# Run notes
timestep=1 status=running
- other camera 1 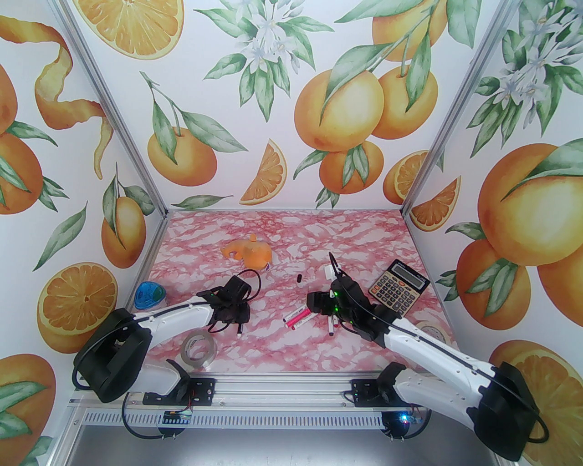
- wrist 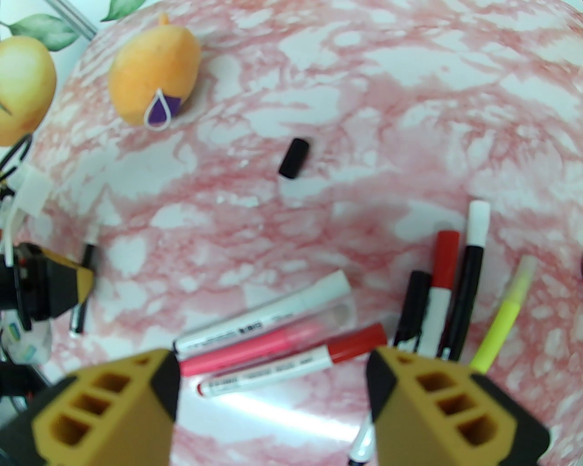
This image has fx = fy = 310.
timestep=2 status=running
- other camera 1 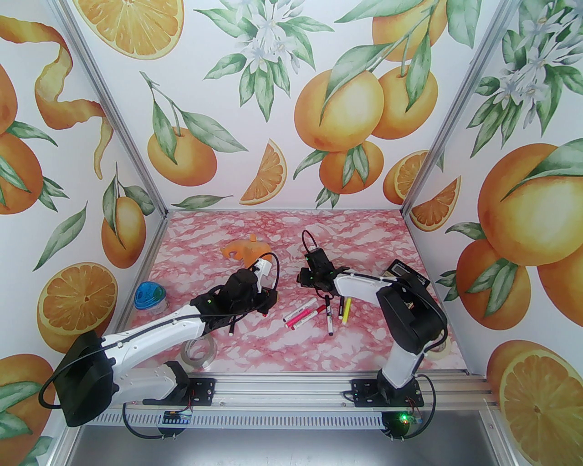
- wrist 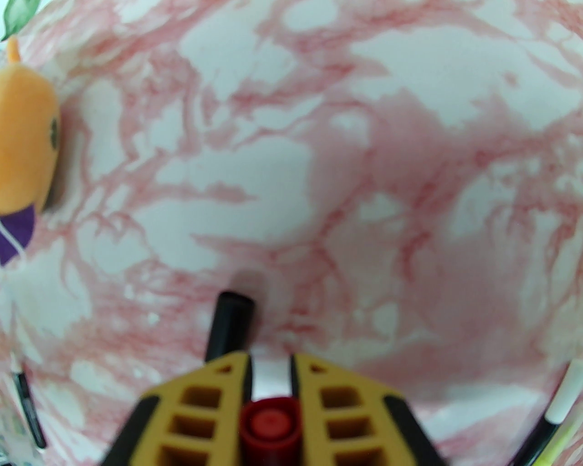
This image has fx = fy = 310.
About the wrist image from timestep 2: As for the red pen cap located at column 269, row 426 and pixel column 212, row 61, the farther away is pixel column 212, row 61.
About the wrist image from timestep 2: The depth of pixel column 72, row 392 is 6.0 inches.
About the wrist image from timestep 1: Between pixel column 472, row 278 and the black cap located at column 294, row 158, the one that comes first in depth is pixel column 472, row 278.
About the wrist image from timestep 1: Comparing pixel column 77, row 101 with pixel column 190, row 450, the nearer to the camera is pixel column 190, row 450.
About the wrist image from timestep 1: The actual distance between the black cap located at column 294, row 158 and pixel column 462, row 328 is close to 6.8 inches.
